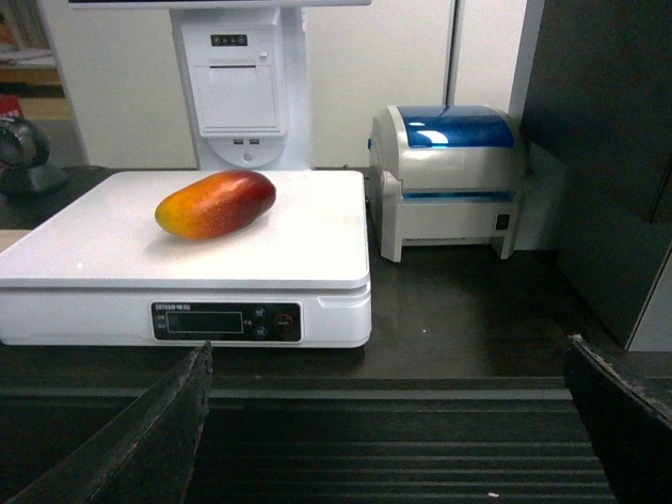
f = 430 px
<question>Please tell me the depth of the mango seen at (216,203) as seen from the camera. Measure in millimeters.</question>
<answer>Estimated at 406 mm.</answer>
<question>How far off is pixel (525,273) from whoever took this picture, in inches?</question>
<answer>Somewhere near 20.9 in.</answer>
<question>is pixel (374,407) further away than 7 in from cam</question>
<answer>yes</answer>
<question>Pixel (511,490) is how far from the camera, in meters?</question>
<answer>I'd say 0.455 m.</answer>
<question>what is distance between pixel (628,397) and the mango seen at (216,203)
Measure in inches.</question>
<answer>About 14.7 in.</answer>
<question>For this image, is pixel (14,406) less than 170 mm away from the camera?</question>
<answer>no</answer>
